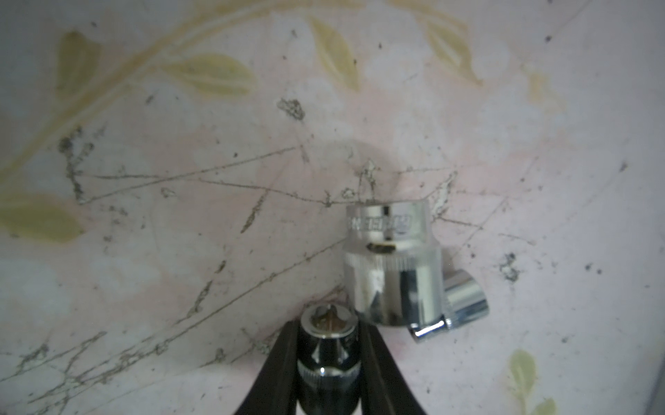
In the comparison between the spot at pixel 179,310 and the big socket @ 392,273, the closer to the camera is the big socket @ 392,273.
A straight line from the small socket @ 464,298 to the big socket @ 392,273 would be 39 millimetres long.
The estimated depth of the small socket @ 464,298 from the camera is 85 millimetres.
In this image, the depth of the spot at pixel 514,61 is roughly 89 millimetres.
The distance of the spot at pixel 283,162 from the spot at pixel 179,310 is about 68 millimetres.
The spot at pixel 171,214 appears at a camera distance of 86 millimetres.
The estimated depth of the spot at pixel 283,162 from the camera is 87 millimetres.
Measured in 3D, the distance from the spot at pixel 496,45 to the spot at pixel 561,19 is 27 millimetres.
